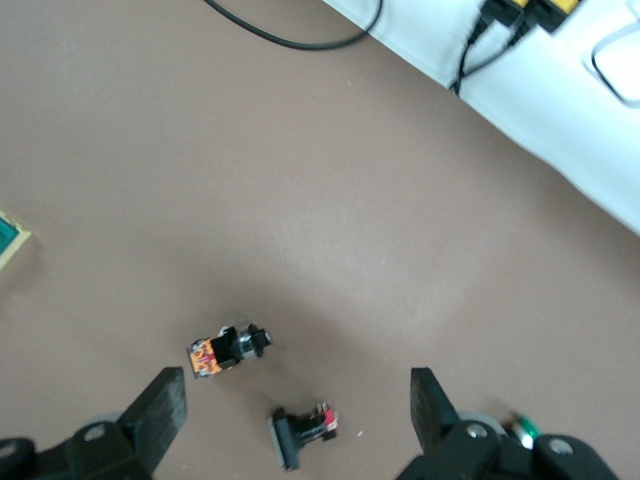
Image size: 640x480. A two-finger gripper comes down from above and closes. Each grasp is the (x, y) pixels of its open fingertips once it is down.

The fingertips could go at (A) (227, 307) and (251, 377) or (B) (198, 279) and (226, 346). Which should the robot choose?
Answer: A

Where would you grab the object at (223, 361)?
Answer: [[222, 316], [241, 371]]

